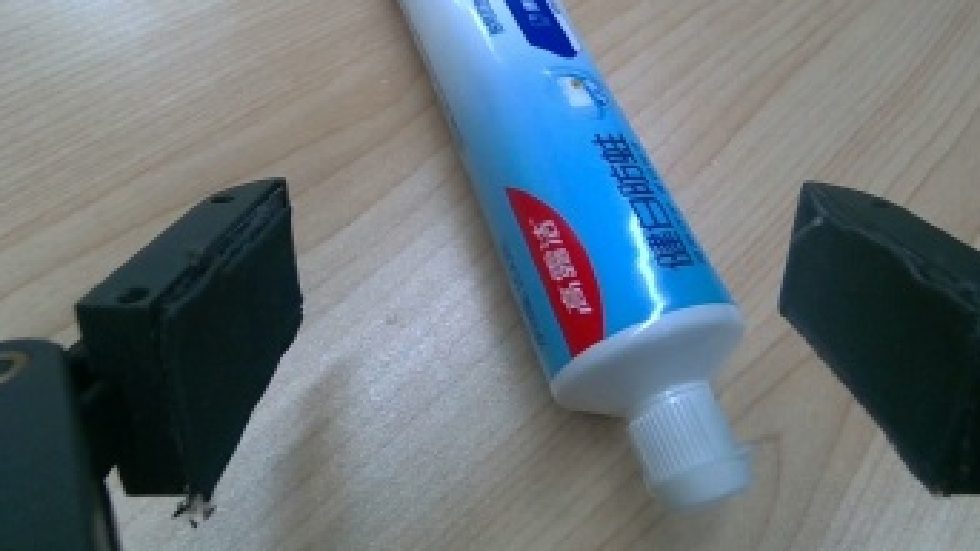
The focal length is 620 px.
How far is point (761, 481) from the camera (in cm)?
12.8
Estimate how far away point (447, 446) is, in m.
0.124
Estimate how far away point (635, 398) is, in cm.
10.8
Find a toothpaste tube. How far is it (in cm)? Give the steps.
Location: (550, 149)
Opposite edges: (483, 208), (641, 142)
Size in the image = √((641 - 483)² + (208 - 142)²) = 171 px
Actual size ≈ 3.5 cm
Distance = focal length × actual size / size in the image = 620 × 3.5 / 171 = 12.7 cm
